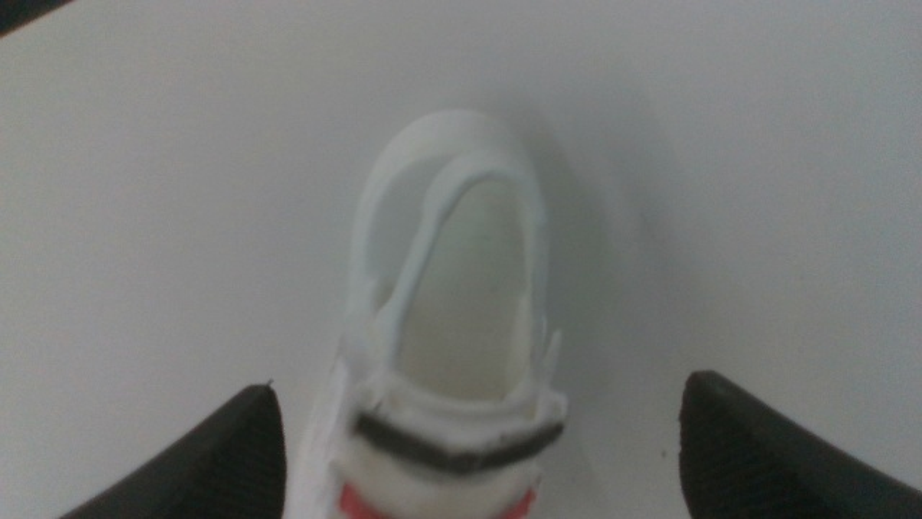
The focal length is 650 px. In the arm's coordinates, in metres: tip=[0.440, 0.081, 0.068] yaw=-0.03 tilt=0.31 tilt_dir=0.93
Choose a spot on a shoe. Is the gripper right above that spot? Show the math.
Shoe: pixel (450, 346)
Going straight down, the gripper lands at: (445, 347)
Gap right in the image: about 0.001 m
Gap up in the image: about 0.000 m
Image right, in the arm's axes = (cos(yaw), sin(yaw)) = (cos(-0.03), sin(-0.03)) = (1.000, -0.030)
Image up, in the arm's axes = (-sin(yaw), cos(yaw)) = (0.030, 1.000)
Move = gap right * image right + gap up * image up = 0.001 * (1.000, -0.030) + 0.000 * (0.030, 1.000) = (0.001, 0.000) m
New position = tip + move = (0.440, 0.081) + (0.001, 0.000) = (0.441, 0.081) m
Length of the move = sqrt(0.001^2 + 0.000^2) = 0.001 m
Lined up (within 0.02 m)? 0.001 < 0.02, so yes
